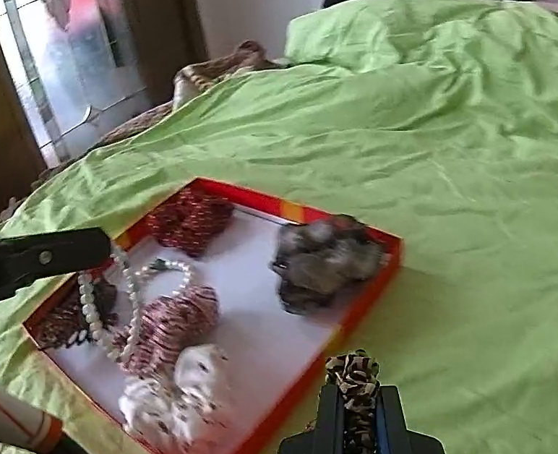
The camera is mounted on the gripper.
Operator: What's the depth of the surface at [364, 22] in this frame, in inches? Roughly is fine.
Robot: Estimated at 27 inches.
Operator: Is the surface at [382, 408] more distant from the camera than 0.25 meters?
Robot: No.
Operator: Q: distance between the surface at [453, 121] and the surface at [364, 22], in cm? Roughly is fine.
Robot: Roughly 25 centimeters in a straight line.
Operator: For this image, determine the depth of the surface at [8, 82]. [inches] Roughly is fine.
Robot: Depth: 36 inches.
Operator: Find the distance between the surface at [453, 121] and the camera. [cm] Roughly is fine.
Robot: The camera is 59 centimeters from the surface at [453, 121].
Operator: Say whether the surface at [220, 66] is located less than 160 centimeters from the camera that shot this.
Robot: Yes.
